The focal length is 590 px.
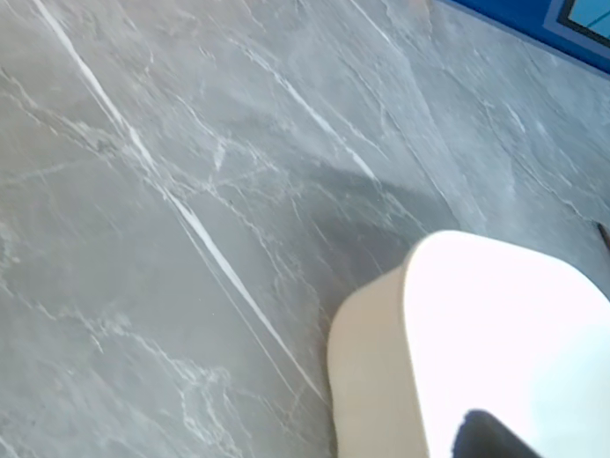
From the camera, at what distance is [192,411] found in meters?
0.25

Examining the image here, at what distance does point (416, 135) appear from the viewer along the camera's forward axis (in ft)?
1.40

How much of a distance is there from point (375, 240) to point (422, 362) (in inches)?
4.58

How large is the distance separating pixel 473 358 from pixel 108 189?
0.728 feet

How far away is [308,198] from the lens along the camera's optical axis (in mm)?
337

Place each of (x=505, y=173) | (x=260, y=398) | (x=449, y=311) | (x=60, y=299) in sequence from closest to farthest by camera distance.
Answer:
(x=60, y=299) → (x=260, y=398) → (x=449, y=311) → (x=505, y=173)

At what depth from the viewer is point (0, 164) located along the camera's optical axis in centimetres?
22.8

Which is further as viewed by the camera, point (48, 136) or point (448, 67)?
point (448, 67)

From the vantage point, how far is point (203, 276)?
0.28 meters

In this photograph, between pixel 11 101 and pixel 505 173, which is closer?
pixel 11 101

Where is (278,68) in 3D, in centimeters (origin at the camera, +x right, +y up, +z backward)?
(-1.7, 9.4, -36.2)

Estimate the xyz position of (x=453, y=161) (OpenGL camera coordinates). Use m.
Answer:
(0.099, 0.048, -0.442)

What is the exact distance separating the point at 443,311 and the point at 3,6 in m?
0.27

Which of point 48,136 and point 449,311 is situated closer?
point 48,136

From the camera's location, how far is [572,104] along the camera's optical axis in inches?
23.67

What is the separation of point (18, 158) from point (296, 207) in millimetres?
150

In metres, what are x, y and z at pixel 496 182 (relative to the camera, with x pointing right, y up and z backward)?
(0.133, 0.036, -0.465)

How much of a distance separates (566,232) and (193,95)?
0.32 m

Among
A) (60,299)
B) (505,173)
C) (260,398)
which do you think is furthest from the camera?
(505,173)

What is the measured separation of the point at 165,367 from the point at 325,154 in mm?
161

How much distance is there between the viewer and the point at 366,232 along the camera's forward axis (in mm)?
357

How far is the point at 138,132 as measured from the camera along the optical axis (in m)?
0.28

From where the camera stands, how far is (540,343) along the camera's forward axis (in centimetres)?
37.0
